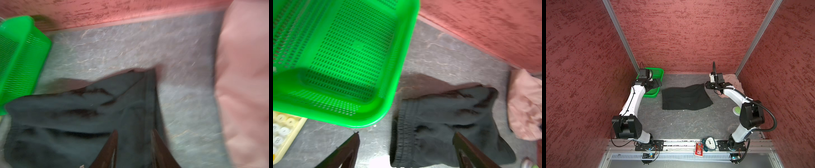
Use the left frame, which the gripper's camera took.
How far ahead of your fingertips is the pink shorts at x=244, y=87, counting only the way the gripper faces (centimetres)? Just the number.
9

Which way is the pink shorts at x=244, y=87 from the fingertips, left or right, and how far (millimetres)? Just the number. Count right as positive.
+211

